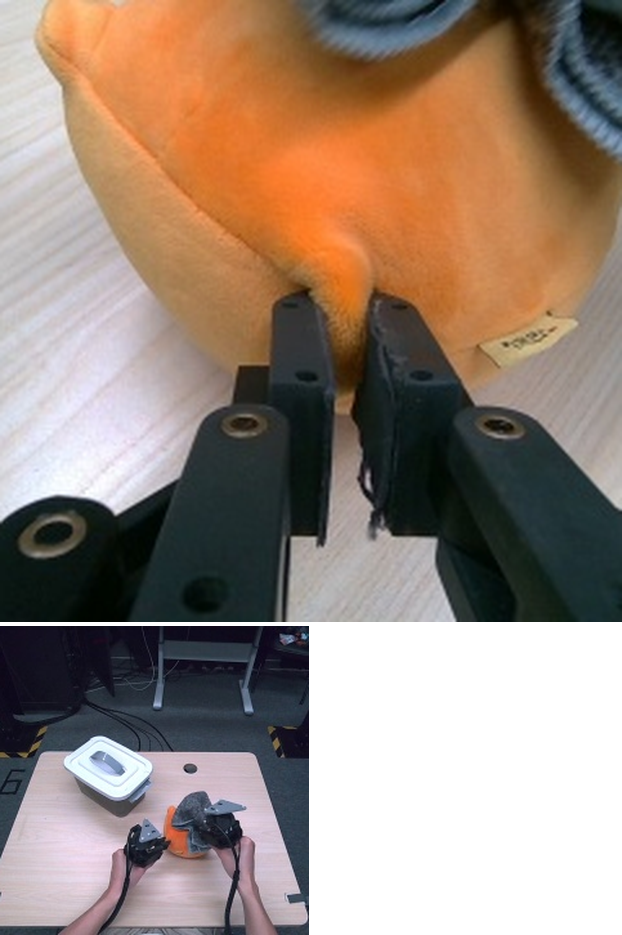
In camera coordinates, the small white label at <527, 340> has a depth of 10.9 cm.
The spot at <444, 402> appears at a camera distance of 7.5 cm.
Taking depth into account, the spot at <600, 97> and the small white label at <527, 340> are 4.6 cm apart.
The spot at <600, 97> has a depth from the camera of 10.4 cm.
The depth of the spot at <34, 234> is 20.0 cm.
